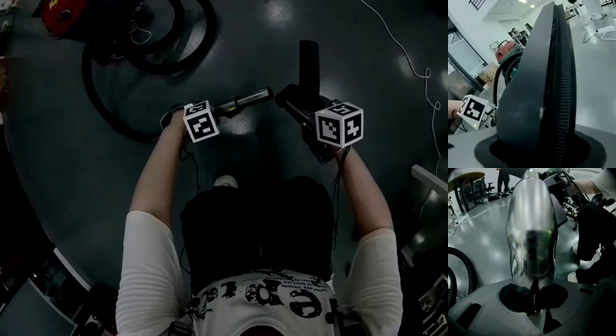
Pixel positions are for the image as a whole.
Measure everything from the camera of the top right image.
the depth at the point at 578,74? Depth: 0.47 metres.
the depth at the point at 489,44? Depth: 3.08 metres.
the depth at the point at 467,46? Depth: 2.61 metres.
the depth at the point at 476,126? Depth: 0.21 metres.
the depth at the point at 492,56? Depth: 3.07 metres.
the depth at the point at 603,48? Depth: 0.46 metres.
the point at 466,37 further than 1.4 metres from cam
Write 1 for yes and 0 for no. 1
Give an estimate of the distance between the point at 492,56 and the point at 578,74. About 3.35 metres, straight-line.
